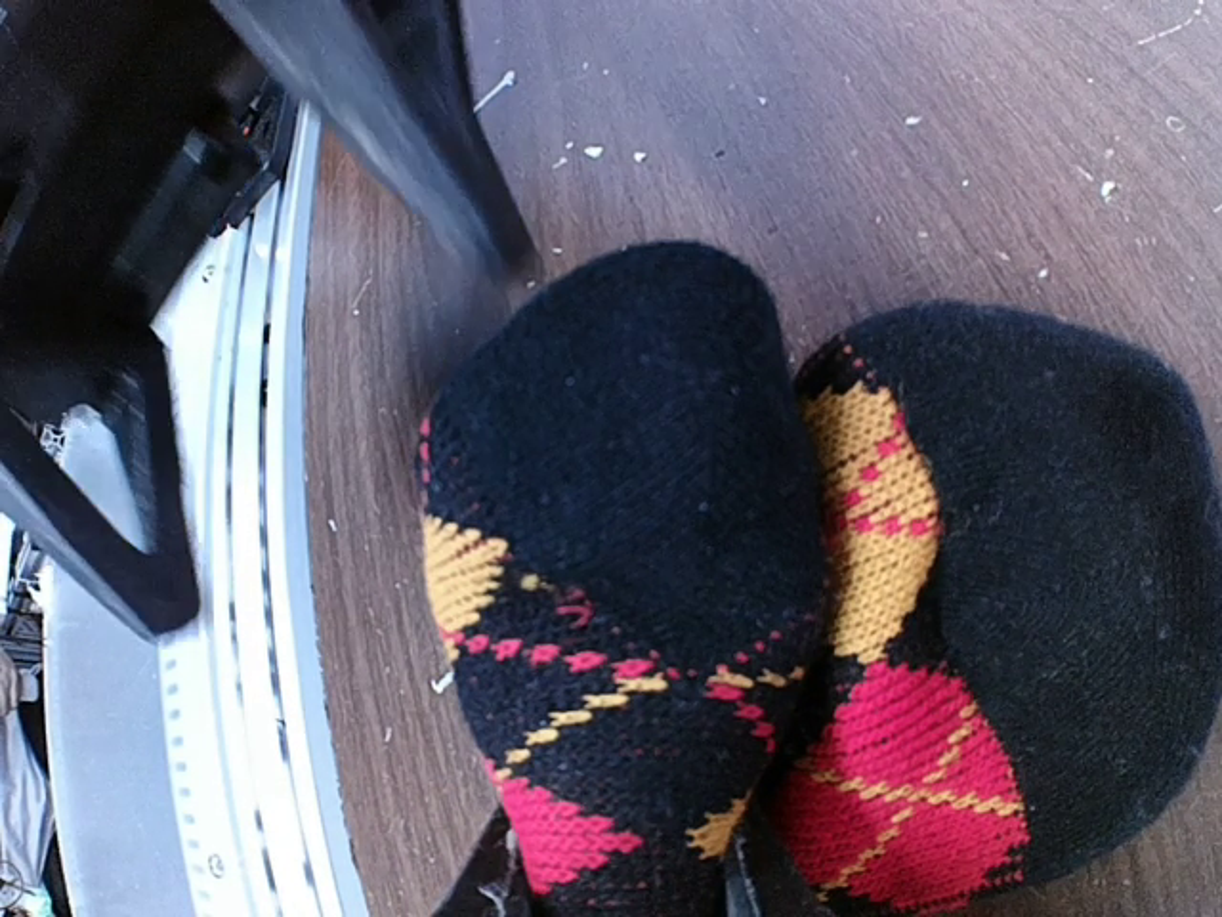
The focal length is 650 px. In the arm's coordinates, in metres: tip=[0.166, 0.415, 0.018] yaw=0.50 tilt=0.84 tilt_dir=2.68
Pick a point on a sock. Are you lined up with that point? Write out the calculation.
Sock: pixel (625, 543)
Going straight down, the gripper lands at: (673, 782)
Offset right in the picture ≈ 0.018 m (measured in the arm's xy plane; from this camera angle, the point appears left of the landing spot)
Offset up in the picture ≈ 0.038 m
Picture right, in the arm's axes = (cos(yaw), sin(yaw)) = (cos(0.50), sin(0.50)) = (0.878, 0.479)
Picture up, in the arm's axes = (-sin(yaw), cos(yaw)) = (-0.479, 0.878)
Move = offset right * picture right + offset up * picture up = 0.018 * (0.878, 0.479) + 0.038 * (-0.479, 0.878) = (-0.002, 0.042) m
Goal = tip + move = (0.166, 0.415) + (-0.002, 0.042) = (0.164, 0.457) m
Length of the move = sqrt((-0.002)^2 + 0.042^2) = 0.042 m
Lined up (within 0.02 m)? 0.042 >= 0.02, so no
